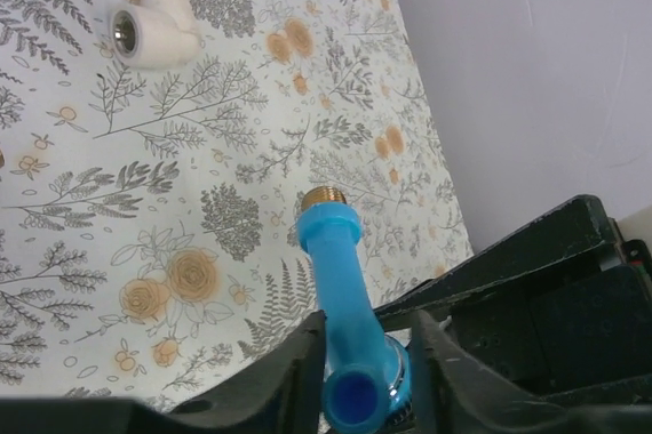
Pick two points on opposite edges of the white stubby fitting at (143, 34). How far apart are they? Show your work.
Physical size ≈ 5.8 cm
Edges: (113, 41), (197, 22)
Size in the image = √((197 − 113)² + (41 − 22)²) = 86 px
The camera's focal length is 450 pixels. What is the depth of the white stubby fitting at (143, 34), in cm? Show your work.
Distance = focal length × physical size / size in the image = 450 × 5.8 / 86 = 30.3 cm
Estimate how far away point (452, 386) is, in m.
0.090
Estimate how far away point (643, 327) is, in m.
0.160
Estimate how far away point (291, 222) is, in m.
0.415
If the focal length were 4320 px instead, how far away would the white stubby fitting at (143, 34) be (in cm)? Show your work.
Distance = focal length × physical size / size in the image = 4320 × 5.8 / 86 = 291.3 cm
